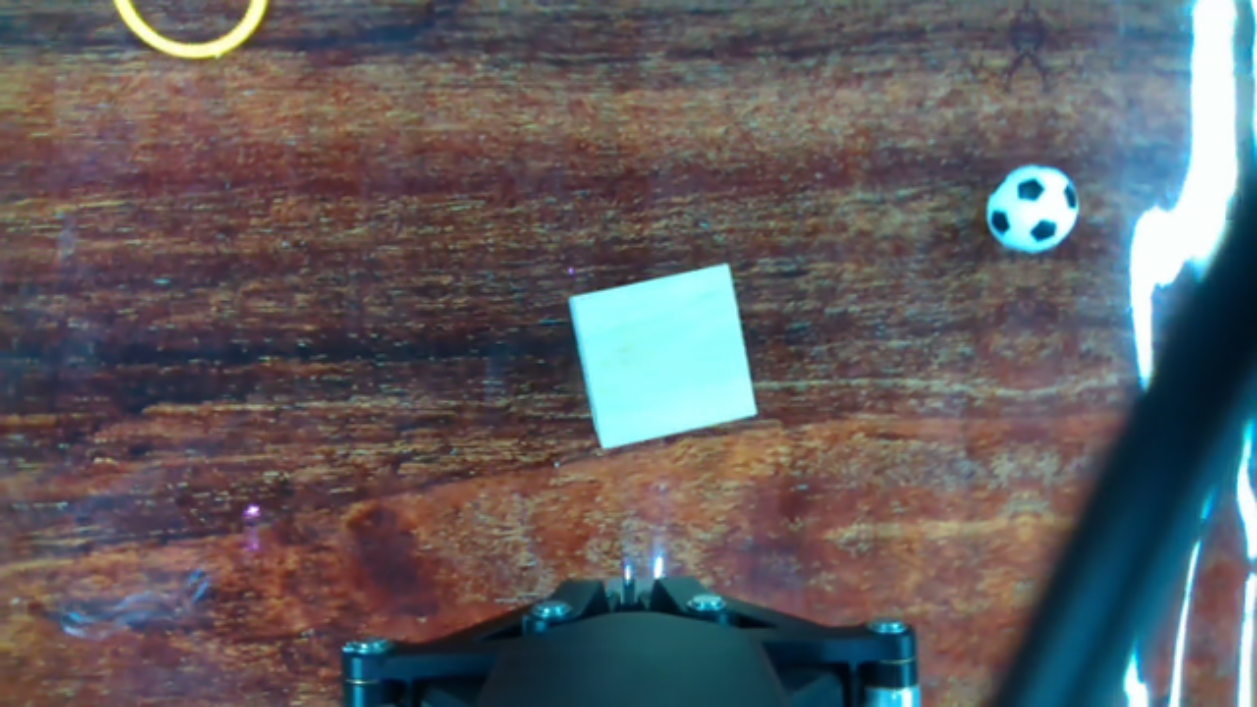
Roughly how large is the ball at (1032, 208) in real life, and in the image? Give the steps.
Real span ≈ 3.6 cm
Edge pixels: (1032, 165), (1032, 252)
Span in the image = 252 − 165 = 87 px
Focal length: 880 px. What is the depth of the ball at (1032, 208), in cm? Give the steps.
Depth = focal length × real span / span in the image = 880 × 3.6 / 87 = 36.4 cm
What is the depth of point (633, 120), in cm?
38.5
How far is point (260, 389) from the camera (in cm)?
37.8
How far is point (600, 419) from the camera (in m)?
0.33
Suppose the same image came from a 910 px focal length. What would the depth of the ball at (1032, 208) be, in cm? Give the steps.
Depth = focal length × real span / span in the image = 910 × 3.6 / 87 = 37.7 cm
